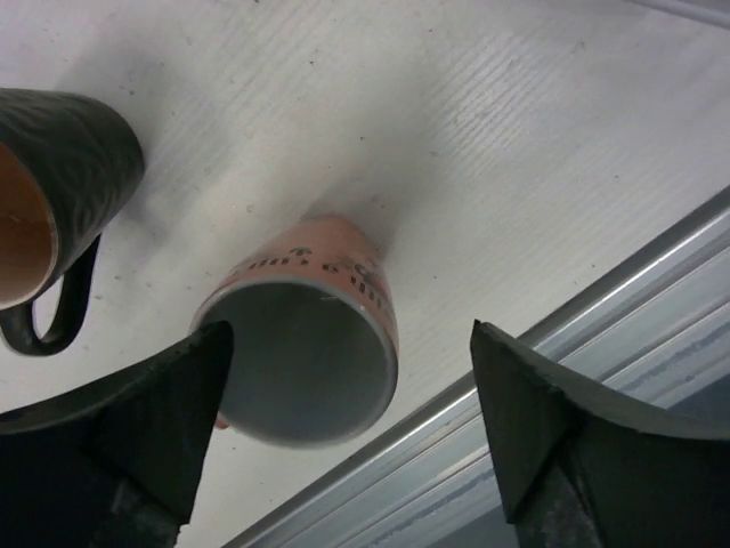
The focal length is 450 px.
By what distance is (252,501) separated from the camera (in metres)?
0.305

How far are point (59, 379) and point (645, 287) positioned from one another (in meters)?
0.326

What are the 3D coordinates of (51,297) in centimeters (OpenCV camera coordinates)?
(-16.8, 1.0, 23.0)

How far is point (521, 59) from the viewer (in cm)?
17.8

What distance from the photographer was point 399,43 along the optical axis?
176 mm

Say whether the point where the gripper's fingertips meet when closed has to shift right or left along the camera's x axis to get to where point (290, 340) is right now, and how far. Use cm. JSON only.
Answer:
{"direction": "left", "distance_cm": 2.7}

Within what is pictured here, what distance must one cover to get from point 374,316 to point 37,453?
84 mm

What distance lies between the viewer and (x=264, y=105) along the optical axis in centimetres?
18.7

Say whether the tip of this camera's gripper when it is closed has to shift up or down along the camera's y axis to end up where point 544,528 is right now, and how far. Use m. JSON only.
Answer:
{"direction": "down", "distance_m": 0.026}

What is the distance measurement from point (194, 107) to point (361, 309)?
12.4cm

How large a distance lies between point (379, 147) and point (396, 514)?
0.806ft

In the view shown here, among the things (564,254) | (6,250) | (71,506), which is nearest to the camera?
(71,506)

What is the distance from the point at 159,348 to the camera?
24.6cm

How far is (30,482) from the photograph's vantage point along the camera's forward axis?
62 millimetres

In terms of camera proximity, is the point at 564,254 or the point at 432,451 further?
the point at 432,451

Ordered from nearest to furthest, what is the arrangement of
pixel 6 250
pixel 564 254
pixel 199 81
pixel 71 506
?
pixel 71 506 → pixel 6 250 → pixel 199 81 → pixel 564 254

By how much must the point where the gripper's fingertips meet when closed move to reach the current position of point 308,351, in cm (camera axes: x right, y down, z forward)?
(-1.9, 0.7, 4.0)

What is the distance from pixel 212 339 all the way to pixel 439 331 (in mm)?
136

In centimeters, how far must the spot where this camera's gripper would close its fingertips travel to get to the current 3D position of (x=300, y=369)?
4.0

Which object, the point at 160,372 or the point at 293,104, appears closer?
the point at 160,372

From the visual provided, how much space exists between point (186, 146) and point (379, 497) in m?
0.244

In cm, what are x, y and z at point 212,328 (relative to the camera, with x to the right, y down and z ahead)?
(-4.9, 1.5, 13.6)

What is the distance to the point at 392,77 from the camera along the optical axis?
18.1cm

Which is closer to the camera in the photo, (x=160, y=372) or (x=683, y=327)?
(x=160, y=372)

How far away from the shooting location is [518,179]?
200 millimetres

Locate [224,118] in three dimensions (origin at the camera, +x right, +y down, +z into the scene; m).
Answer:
(-0.063, -0.068, 0.189)

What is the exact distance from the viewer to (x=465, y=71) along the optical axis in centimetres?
18.0
